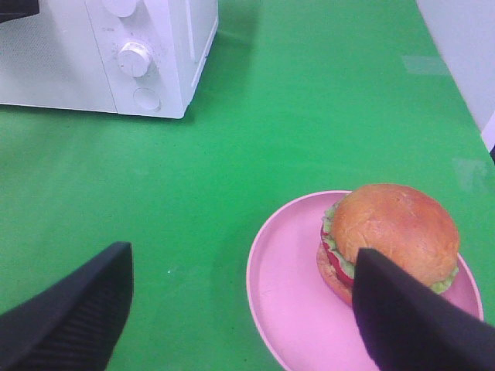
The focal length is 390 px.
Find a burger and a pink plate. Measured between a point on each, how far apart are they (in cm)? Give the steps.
Burger: at (387, 239), depth ≈ 32.7 cm
Pink plate: at (285, 301), depth ≈ 38.1 cm
Offset across the image ≈ 10.6 cm
Depth offset = 38.1 − 32.7 = 5.4 cm
Total distance = √(offset across the image² + depth offset²) = √(10.6² + 5.4²) = 11.9 cm
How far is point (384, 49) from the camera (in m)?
0.693
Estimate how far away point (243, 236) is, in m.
0.431
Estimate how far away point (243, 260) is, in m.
0.411
